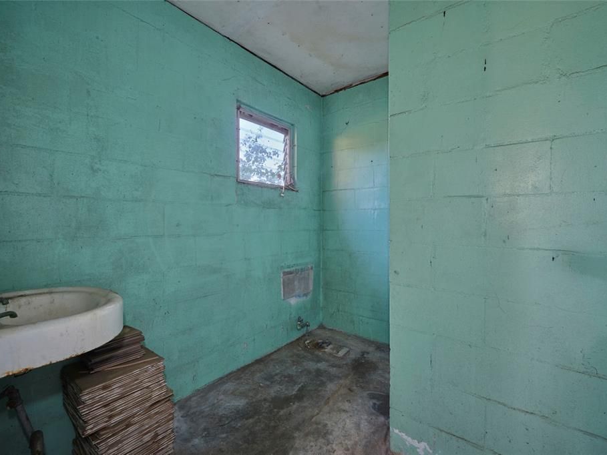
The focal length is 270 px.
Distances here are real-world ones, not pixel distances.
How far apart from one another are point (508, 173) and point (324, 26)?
6.19 feet

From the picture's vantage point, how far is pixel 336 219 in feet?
10.9

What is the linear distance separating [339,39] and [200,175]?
1.68 metres

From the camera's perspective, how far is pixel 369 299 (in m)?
3.07

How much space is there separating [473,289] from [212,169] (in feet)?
6.49

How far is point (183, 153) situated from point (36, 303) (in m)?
1.21

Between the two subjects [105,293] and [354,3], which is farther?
[354,3]

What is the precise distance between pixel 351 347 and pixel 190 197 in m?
2.17

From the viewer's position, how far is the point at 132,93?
5.87 feet

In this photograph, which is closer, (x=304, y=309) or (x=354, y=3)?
(x=354, y=3)

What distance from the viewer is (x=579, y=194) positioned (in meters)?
1.06

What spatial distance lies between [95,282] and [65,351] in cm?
85

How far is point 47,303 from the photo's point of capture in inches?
53.3

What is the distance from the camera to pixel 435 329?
1411mm

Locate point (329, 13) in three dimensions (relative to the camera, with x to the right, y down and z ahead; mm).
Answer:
(207, -1639, 2076)

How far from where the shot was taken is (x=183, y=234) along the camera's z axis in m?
2.06

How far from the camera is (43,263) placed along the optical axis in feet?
4.89

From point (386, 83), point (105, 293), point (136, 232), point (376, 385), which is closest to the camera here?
point (105, 293)

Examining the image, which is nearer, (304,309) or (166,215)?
(166,215)

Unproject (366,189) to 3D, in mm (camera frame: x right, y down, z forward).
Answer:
(724, -437, 3065)

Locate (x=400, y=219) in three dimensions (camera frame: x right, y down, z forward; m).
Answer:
(0.55, -0.05, 1.52)

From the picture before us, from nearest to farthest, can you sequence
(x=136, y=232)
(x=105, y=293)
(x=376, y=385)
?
1. (x=105, y=293)
2. (x=136, y=232)
3. (x=376, y=385)

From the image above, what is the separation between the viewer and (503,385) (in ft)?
4.05
